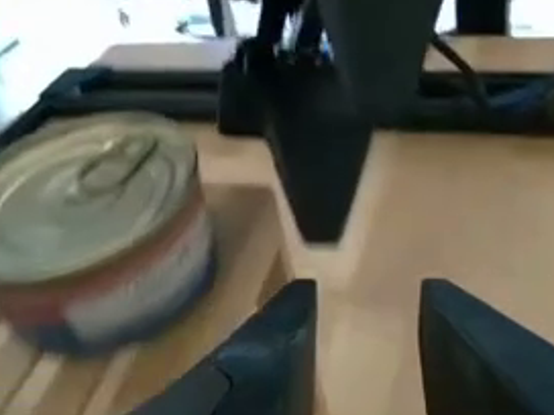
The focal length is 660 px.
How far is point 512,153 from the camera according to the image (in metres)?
0.523

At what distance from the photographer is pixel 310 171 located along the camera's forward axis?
8.03 inches

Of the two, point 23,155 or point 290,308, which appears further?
point 23,155

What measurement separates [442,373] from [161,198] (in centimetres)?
13.8

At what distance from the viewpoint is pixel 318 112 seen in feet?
0.713

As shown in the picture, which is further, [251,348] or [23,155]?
[23,155]

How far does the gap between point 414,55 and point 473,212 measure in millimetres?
354

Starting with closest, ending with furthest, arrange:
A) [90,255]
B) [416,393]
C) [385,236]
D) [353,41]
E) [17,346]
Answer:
1. [353,41]
2. [90,255]
3. [17,346]
4. [416,393]
5. [385,236]

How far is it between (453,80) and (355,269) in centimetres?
22.2

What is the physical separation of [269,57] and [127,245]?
0.083m

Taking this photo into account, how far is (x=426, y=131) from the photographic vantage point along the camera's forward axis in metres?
0.567

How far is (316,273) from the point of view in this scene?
0.463 metres

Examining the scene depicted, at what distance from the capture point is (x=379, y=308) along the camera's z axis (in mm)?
427

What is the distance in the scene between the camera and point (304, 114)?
216 mm

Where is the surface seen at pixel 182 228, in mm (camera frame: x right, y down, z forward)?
(-30, 7, 213)

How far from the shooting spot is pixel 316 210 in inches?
7.75

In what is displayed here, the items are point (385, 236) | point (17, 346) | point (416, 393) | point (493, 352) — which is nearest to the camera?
point (493, 352)

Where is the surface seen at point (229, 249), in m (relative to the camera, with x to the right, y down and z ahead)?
(-0.017, 0.015, 0.241)

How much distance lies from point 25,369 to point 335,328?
24.0cm

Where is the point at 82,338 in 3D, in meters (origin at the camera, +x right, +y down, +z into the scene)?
(-0.061, 0.041, 0.210)

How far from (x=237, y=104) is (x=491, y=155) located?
0.334 m

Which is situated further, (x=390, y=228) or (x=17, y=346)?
(x=390, y=228)

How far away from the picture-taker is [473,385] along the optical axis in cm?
7.9
